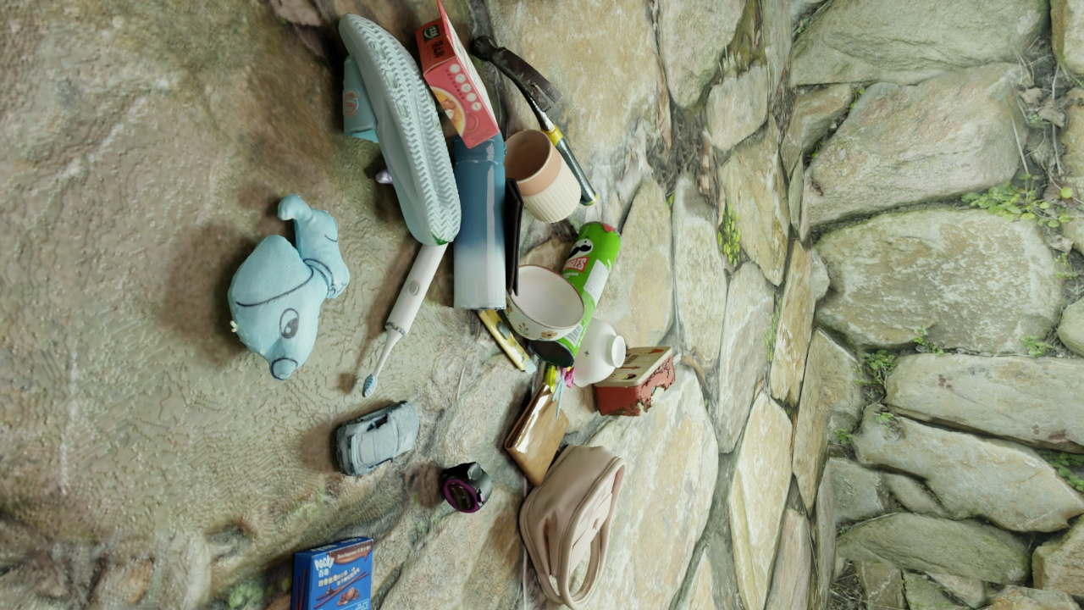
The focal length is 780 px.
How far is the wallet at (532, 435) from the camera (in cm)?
109.4
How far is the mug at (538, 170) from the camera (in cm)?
104.7
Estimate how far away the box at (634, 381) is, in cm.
131.6
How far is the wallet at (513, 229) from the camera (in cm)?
96.4
